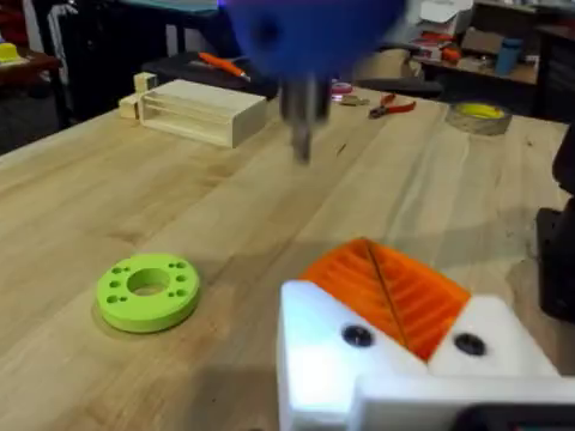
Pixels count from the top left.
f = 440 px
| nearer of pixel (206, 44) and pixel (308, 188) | pixel (308, 188) |
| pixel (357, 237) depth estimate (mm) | 497 |
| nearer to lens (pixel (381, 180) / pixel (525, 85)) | pixel (381, 180) |
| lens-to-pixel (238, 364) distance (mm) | 339 |
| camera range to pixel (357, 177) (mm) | 618 |
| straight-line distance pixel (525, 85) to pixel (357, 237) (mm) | 1748 |
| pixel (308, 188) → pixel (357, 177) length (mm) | 80 |
